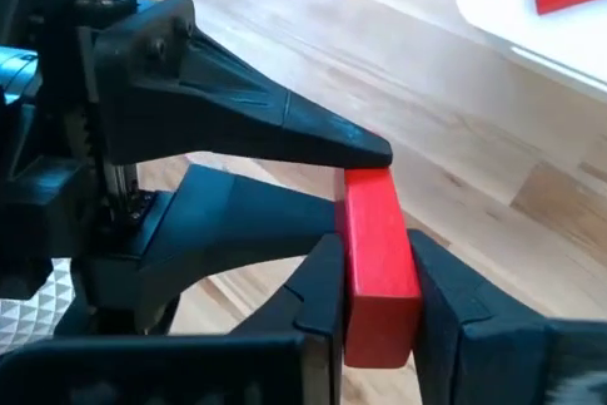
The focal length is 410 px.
Along the viewing direction, how far away is the red block seen at [383, 291]? A rough figure will do.
=> 8 centimeters
